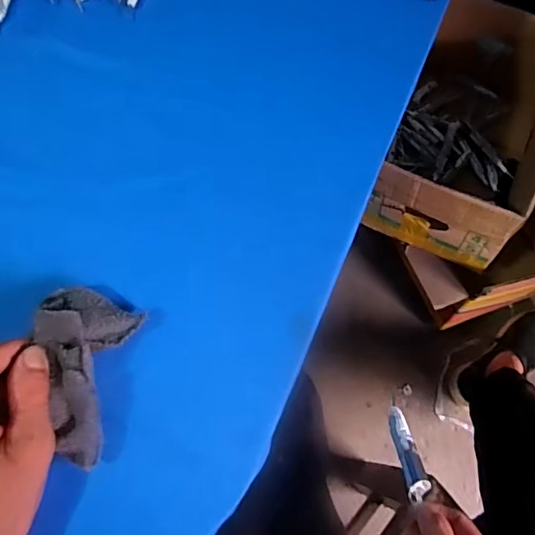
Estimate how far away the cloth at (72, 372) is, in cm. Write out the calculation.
Edges: (107, 295), (56, 453)
Actual span ≈ 12.0 cm
Span in pixels = √((107 - 56)² + (453 - 295)²) = 166 px
Focal length ≈ 500 px
Distance from the camera = focal length · actual span / span in pixels = 500 · 12.0 / 166 = 36.1 cm
